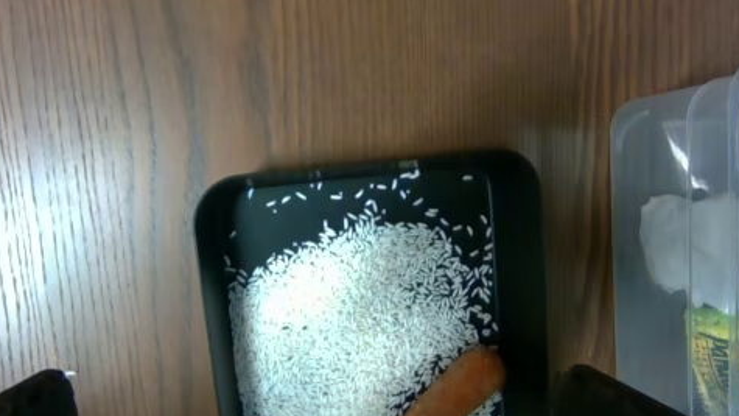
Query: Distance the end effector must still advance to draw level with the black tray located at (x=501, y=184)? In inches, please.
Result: 8.3 inches
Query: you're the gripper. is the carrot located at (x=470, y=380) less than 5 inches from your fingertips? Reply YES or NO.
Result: NO
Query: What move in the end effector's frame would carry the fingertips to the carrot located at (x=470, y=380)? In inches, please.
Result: 3.8 inches to the right, then 5.8 inches down, then 6.1 inches forward
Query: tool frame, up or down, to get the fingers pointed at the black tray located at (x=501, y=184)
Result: down
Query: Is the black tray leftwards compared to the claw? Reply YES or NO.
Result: NO
